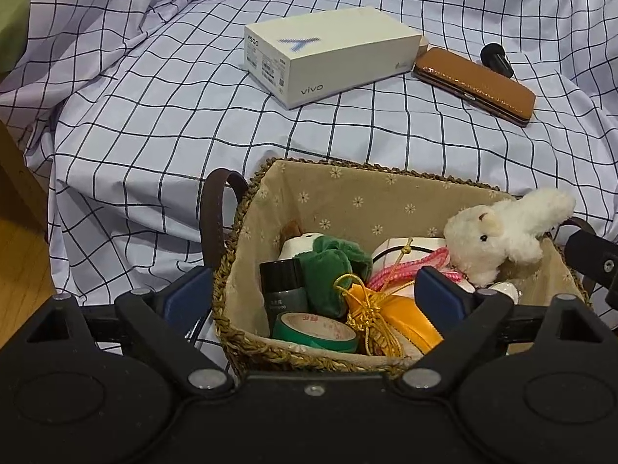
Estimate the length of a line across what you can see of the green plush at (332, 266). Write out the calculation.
True span ≈ 5.1 cm
Opposite edges: (308, 303), (349, 241)
Apparent span = √((349 − 308)² + (303 − 241)²) = 74 px
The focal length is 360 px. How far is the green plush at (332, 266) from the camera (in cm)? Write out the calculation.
Distance = focal length × true span / apparent span = 360 × 5.1 / 74 = 24.8 cm
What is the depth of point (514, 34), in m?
0.50
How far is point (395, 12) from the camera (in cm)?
53.2
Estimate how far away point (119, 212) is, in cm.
29.4
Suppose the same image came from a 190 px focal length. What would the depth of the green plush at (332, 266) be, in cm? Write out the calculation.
Distance = focal length × true span / apparent span = 190 × 5.1 / 74 = 13.1 cm
